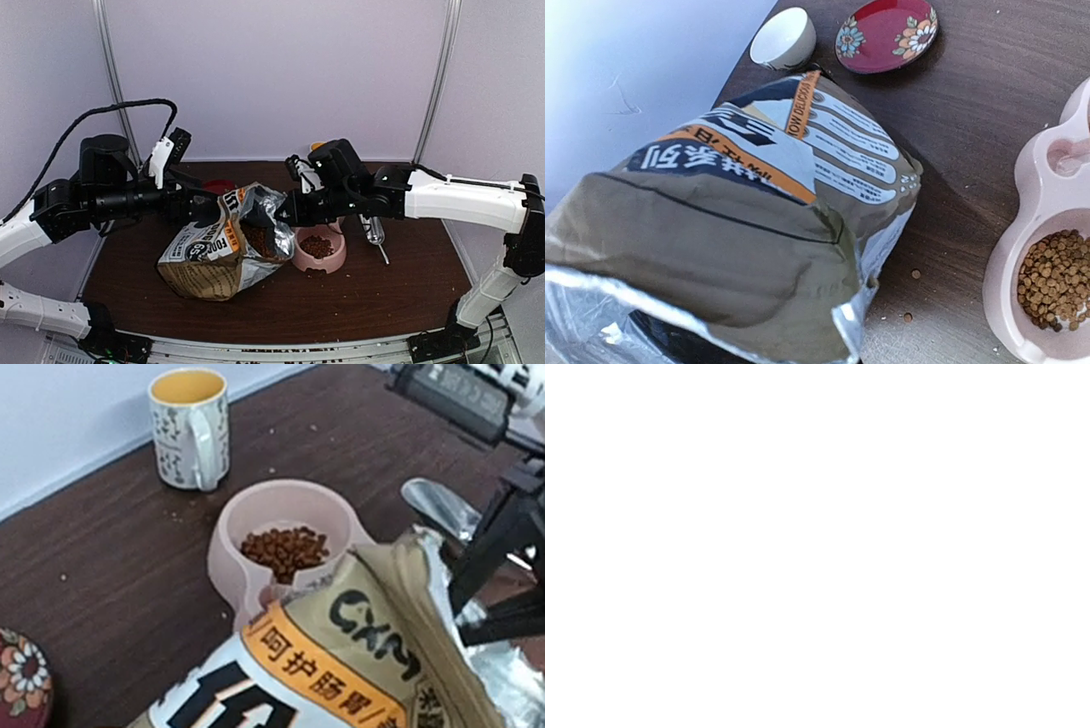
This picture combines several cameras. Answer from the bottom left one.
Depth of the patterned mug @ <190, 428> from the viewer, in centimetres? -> 55.1 cm
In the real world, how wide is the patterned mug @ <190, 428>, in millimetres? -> 86 mm
